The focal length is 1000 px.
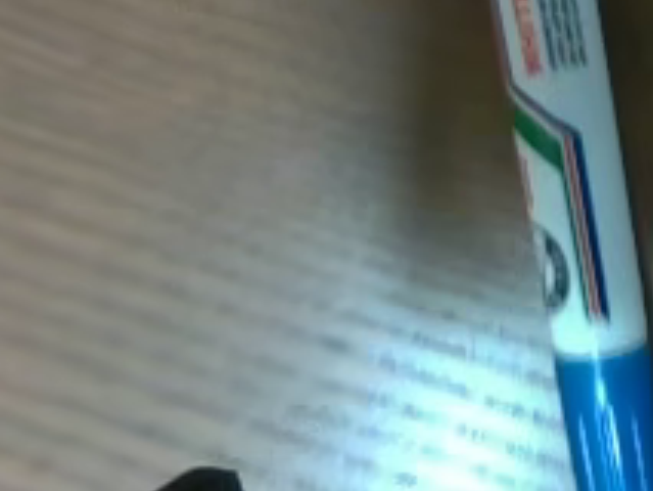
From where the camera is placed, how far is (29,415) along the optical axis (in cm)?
18.9

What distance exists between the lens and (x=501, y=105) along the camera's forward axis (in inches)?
6.10

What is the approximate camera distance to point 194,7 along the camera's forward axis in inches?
6.53

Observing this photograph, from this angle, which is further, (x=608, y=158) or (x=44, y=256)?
(x=44, y=256)

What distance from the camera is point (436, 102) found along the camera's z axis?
158 mm

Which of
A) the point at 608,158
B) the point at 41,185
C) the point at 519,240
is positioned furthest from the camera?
the point at 41,185

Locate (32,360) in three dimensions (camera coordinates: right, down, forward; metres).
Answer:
(-0.048, 0.019, 0.187)

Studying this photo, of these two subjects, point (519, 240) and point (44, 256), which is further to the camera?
point (44, 256)

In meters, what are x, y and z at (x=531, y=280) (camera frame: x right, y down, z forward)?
(0.033, 0.006, 0.160)

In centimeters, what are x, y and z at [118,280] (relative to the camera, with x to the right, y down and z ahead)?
(-3.3, 0.5, 18.0)

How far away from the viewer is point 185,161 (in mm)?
172

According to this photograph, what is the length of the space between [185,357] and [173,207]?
0.084ft

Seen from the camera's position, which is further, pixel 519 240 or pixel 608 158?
pixel 519 240

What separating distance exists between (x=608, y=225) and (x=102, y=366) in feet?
0.30

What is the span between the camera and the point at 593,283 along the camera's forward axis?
14.0 centimetres

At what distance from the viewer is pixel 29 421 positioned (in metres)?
0.19

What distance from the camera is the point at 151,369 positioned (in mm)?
181

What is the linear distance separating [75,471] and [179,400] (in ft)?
0.08

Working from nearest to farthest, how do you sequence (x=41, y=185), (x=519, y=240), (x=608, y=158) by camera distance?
1. (x=608, y=158)
2. (x=519, y=240)
3. (x=41, y=185)

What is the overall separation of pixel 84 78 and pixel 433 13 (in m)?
0.06

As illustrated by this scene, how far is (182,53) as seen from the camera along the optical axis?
0.552ft

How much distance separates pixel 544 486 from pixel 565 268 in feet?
0.15

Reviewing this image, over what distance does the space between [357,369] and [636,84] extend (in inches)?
2.59
